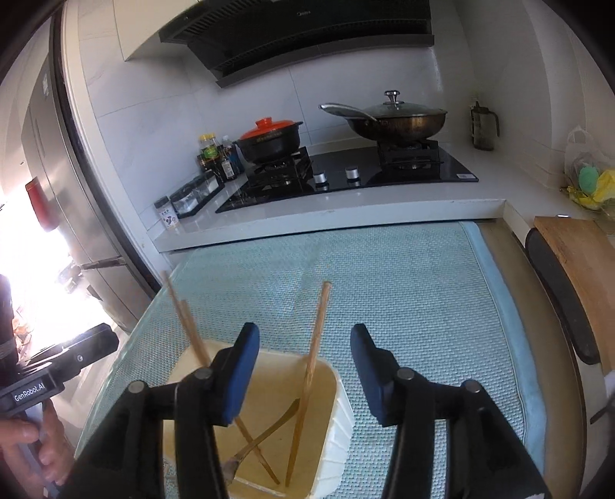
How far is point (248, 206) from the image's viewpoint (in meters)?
0.64

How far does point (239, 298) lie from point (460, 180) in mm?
573

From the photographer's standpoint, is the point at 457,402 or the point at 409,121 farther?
the point at 409,121

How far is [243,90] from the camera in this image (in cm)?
80.3

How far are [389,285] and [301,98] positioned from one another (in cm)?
85.7

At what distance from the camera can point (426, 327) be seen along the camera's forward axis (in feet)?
0.95

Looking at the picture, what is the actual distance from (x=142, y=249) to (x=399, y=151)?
856mm

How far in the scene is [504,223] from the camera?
1.263 ft

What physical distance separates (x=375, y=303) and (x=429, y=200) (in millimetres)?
258

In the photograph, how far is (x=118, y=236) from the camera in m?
0.62

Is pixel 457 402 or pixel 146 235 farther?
pixel 146 235

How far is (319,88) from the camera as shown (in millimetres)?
757

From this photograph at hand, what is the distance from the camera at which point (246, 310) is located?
0.41 meters

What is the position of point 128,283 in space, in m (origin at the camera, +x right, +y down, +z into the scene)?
(-0.779, 0.077, 0.840)

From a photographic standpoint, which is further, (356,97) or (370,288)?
(356,97)

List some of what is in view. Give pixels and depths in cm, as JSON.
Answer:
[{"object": "tub", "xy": [338, 425], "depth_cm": 13.9}]

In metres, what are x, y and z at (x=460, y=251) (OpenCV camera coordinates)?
(0.290, -0.027, 0.369)

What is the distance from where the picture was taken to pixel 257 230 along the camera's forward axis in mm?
571
